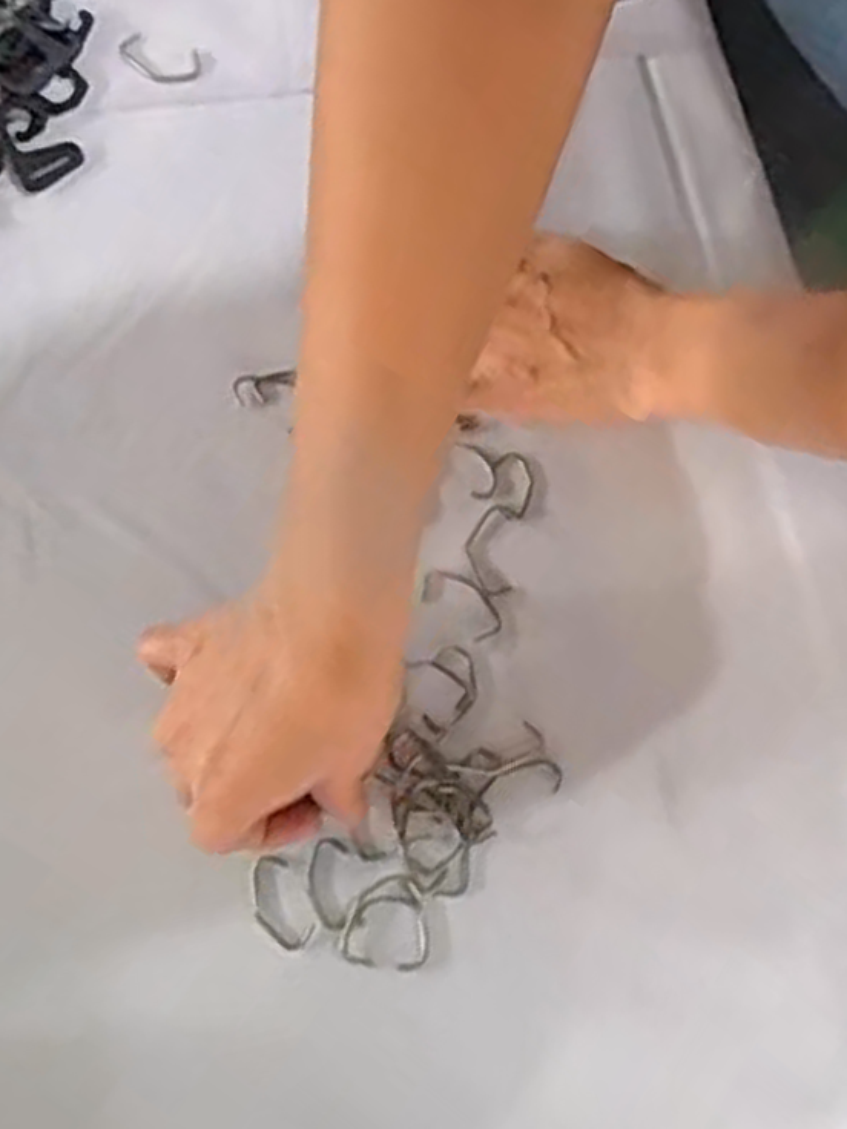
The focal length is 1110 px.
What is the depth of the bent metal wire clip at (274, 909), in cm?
40.4
